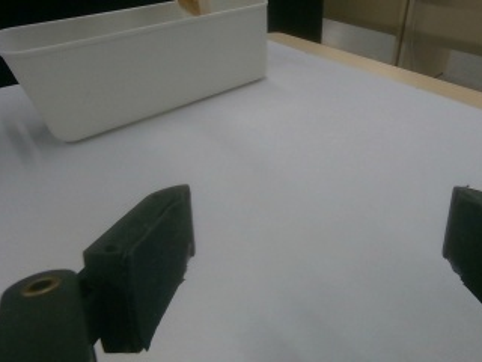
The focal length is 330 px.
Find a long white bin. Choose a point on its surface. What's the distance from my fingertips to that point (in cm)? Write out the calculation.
Where the fingertips would meet: at (314, 206), depth ≈ 11.2 cm
Long white bin: at (112, 67), depth ≈ 32.3 cm
Ahead = object depth - fingertip depth = 32.3 - 11.2 = 21.1 cm
Right of the fingertips ≈ -18.4 cm
Down from the fingertips ≈ -12.2 cm
Distance = sqrt(ahead^2 + right^2 + down^2) = sqrt(21.1^2 + (-18.4)^2 + (-12.2)^2) = 30.5 cm
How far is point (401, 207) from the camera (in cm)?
25.5
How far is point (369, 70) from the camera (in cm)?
51.1
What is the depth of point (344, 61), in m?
0.54
